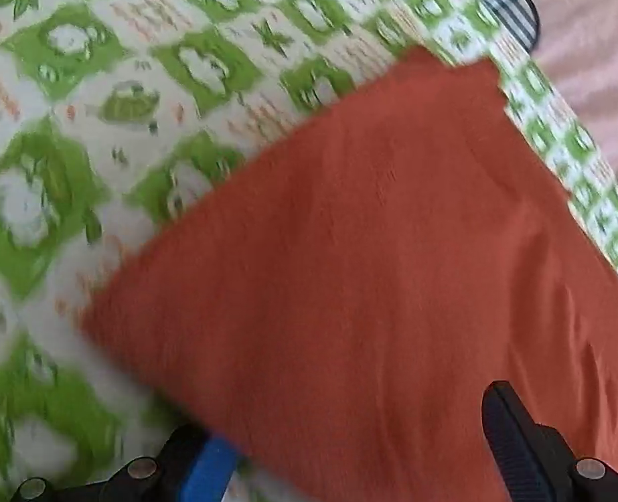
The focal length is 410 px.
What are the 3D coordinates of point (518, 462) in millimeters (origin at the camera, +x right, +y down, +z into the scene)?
(47, 49, 78)

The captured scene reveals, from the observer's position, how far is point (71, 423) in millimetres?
83

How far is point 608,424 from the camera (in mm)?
236

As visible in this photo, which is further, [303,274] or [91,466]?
[303,274]

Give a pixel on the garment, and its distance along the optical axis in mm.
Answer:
(389, 297), 147 mm

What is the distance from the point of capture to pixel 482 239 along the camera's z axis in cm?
19.5

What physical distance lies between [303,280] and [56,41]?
0.129 m

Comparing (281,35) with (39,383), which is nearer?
(39,383)

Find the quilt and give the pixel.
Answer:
(7, 130)

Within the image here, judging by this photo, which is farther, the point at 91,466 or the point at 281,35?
the point at 281,35

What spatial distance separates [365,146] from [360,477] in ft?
0.421

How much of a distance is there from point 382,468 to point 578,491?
6.9 centimetres

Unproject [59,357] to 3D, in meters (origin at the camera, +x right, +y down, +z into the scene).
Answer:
(-0.064, 0.025, 0.088)

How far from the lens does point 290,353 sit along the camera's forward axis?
11.7 cm

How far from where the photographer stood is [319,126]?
161mm

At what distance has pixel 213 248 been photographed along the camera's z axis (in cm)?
11.8

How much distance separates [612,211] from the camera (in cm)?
35.8

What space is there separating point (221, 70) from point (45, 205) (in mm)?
98

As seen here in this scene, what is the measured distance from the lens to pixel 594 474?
0.197 ft
